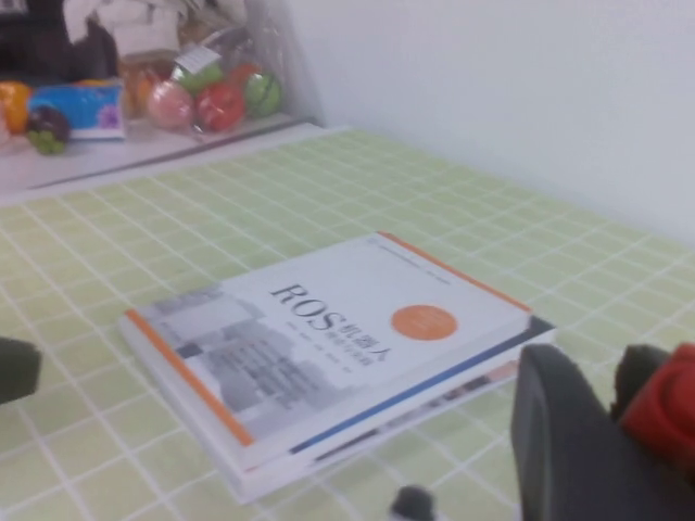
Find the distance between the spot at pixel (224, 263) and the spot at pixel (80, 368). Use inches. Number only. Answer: 7.8
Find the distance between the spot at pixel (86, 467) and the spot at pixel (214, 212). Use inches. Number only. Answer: 16.5
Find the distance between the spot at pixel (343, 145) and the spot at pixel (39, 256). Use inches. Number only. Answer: 20.2
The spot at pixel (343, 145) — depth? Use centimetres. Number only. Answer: 103.6
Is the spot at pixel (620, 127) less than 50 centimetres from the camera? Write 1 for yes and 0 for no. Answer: 0
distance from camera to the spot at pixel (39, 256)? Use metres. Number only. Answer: 0.670
